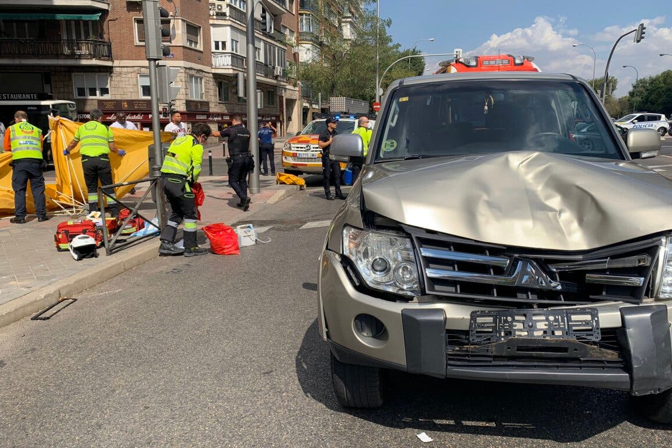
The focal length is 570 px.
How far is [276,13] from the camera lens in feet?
169

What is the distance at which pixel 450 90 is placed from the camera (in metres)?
4.37

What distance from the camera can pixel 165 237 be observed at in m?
7.57

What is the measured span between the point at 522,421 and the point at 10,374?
3.32m

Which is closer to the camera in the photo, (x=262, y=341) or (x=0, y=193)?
(x=262, y=341)

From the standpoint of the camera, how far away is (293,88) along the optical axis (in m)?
58.2

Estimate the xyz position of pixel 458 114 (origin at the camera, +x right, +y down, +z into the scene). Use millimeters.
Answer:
(901, -800, 4198)

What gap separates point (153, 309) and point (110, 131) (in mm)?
5320

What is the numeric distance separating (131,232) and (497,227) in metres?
6.94

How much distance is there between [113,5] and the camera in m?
37.1

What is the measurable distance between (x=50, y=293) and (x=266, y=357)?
2.65 meters

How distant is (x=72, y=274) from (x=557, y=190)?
529 centimetres

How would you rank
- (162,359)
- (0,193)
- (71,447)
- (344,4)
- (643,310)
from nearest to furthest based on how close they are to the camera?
(643,310)
(71,447)
(162,359)
(0,193)
(344,4)

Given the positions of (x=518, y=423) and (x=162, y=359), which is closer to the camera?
(x=518, y=423)

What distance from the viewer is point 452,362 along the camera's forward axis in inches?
98.5

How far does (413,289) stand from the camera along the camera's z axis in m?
2.55

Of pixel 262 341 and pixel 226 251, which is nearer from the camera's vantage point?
pixel 262 341

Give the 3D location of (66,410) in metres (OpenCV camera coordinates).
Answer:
(-1.55, 1.08, 3.31)

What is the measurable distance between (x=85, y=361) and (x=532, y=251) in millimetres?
3181

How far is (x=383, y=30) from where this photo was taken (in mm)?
41793

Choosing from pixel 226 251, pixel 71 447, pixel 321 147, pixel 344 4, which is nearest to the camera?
pixel 71 447

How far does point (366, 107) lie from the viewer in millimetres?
37083

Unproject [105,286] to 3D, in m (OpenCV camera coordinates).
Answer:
(-2.50, 0.68, 6.23)
